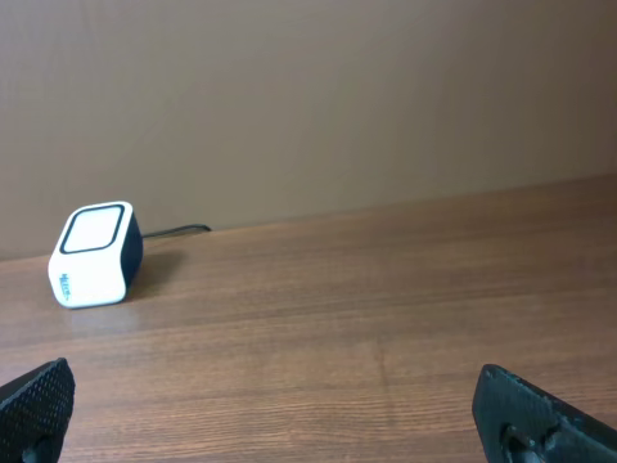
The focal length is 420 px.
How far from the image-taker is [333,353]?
1.196 feet

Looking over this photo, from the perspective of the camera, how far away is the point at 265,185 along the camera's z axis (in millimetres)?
609

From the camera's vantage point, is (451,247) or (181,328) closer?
(181,328)

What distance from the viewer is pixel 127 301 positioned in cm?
47.6

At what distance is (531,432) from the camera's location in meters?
0.078

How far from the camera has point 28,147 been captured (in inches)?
22.03

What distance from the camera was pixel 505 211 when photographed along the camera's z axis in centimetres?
57.4

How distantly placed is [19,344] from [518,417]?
1.634 ft

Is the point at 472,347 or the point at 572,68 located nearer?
the point at 472,347

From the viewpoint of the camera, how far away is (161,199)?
23.94 inches

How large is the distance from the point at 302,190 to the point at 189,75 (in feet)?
0.729

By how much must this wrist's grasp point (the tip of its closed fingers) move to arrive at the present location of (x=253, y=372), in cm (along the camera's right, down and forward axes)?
(-3.9, 8.5, 25.8)

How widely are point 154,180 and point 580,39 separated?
0.592 m

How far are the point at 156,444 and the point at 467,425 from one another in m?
0.219

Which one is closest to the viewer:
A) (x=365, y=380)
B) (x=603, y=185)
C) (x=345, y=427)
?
(x=345, y=427)

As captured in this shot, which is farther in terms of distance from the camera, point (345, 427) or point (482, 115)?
point (482, 115)

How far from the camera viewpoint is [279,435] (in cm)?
29.4

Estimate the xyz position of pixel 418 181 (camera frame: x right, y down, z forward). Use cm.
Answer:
(15.8, -7.2, 62.1)

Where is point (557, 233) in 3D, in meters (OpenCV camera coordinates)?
(0.287, 0.002, 0.507)

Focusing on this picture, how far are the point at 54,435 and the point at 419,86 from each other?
56.7 cm

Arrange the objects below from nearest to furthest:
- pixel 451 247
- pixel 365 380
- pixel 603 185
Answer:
pixel 365 380
pixel 451 247
pixel 603 185

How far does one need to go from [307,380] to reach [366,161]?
353 mm

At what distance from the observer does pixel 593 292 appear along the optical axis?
1.320 feet

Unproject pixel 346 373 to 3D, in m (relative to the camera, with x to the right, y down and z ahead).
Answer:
(0.030, 0.115, 0.341)

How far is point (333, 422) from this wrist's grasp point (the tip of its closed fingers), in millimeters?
230

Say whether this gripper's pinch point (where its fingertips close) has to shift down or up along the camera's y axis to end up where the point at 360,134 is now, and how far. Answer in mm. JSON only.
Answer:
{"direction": "up", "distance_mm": 169}

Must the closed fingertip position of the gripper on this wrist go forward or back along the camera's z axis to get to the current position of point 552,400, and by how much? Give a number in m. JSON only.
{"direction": "back", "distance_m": 0.018}
